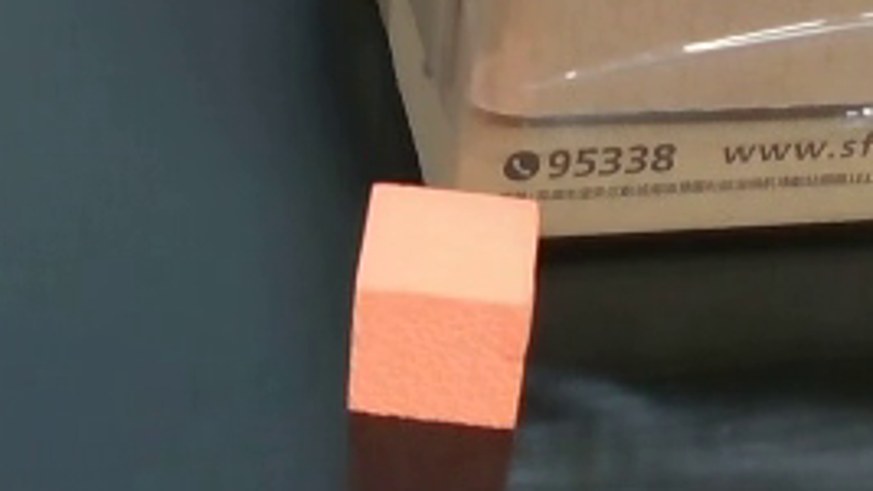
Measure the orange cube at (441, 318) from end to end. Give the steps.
Actual span ≈ 5.2 cm
Edges: (430, 421), (456, 190)
Apparent span = sqrt((456 - 430)^2 + (421 - 190)^2) = 232 px
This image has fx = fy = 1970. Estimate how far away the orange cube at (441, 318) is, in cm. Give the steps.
Distance = focal length * actual span / apparent span = 1970 * 5.2 / 232 = 44.2 cm
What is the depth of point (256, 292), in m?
0.47
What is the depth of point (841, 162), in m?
0.47
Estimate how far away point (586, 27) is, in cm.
43.3
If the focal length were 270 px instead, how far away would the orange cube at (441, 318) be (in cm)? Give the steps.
Distance = focal length * actual span / apparent span = 270 * 5.2 / 232 = 6.1 cm
